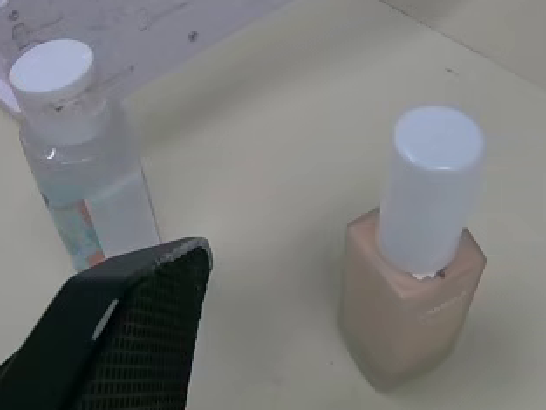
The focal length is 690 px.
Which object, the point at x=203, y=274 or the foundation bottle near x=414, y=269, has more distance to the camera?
The foundation bottle near x=414, y=269 is deeper.

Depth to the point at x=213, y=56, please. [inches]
Its depth is about 13.7 inches.

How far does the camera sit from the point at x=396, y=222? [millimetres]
That's 180 millimetres.

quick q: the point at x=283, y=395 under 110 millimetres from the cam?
no

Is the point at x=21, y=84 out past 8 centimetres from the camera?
yes

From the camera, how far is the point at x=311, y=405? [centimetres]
23.3 centimetres or so.

